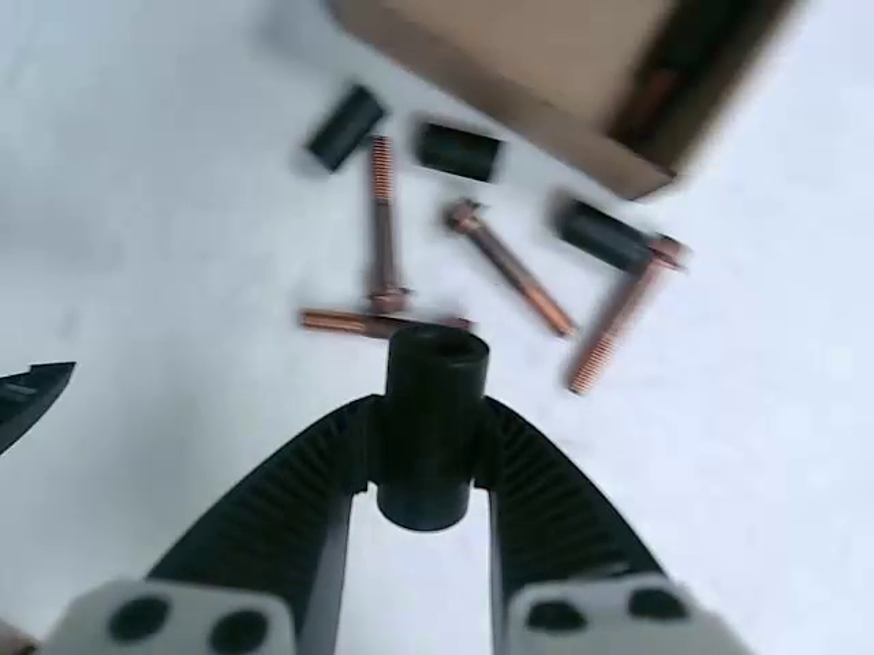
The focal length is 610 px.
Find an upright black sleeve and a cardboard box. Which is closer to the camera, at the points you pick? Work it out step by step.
Upright black sleeve: pixel (433, 408), depth ≈ 11.9 cm
Cardboard box: pixel (548, 60), depth ≈ 25.2 cm
Depths: 11.9 < 25.2
Answer: upright black sleeve
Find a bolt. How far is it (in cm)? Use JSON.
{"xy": [616, 319], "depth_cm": 25.5}
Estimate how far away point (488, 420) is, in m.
0.129
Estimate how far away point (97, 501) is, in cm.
27.1
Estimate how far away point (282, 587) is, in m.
0.082
